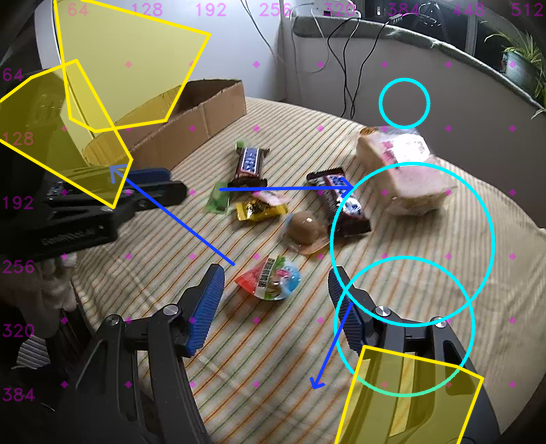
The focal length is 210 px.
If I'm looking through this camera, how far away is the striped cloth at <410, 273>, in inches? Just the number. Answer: 5.7
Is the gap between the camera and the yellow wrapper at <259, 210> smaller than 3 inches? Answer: nope
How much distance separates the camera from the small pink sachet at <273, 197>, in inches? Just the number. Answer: 7.6
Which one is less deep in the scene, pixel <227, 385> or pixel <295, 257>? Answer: pixel <227, 385>
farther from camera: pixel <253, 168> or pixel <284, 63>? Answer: pixel <284, 63>
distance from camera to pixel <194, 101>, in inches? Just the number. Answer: 15.0
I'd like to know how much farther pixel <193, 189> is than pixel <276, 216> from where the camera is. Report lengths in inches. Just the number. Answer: 1.2
